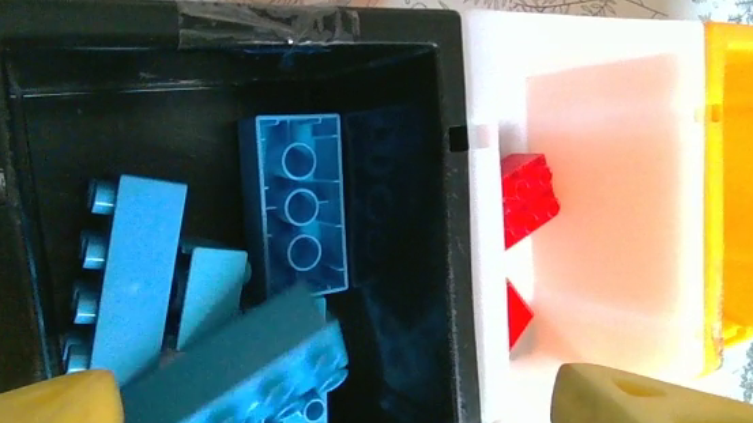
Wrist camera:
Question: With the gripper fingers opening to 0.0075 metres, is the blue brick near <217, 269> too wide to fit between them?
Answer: yes

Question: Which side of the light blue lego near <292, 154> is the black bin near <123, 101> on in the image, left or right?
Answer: left

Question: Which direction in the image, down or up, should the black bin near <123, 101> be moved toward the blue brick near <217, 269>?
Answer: down

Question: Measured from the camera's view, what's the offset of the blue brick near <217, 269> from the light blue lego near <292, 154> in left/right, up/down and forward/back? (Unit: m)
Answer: left: 0.02, down: 0.04 and back: 0.02

